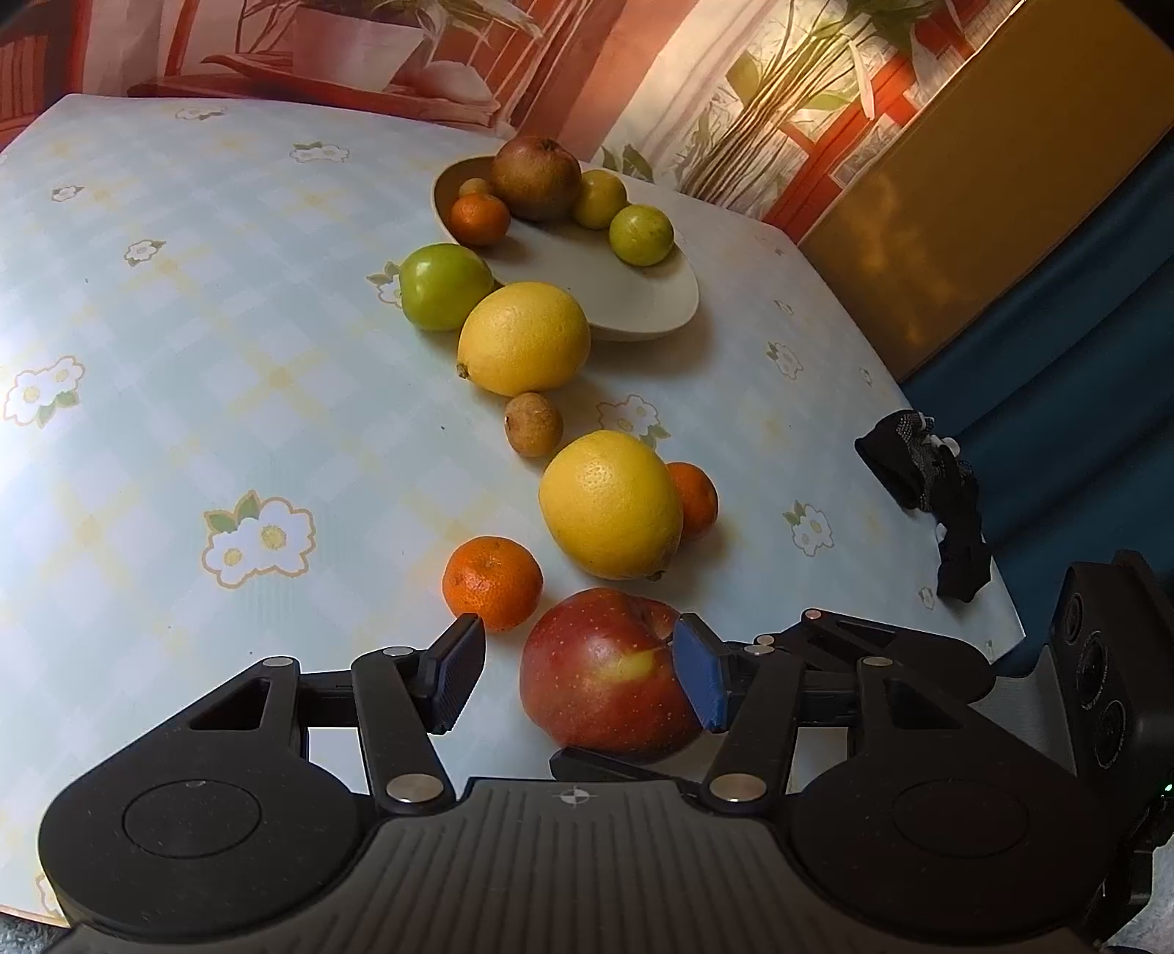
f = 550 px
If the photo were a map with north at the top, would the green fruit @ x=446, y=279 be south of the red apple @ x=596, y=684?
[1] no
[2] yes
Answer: 1
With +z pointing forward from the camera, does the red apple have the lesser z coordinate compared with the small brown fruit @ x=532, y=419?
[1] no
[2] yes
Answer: 2
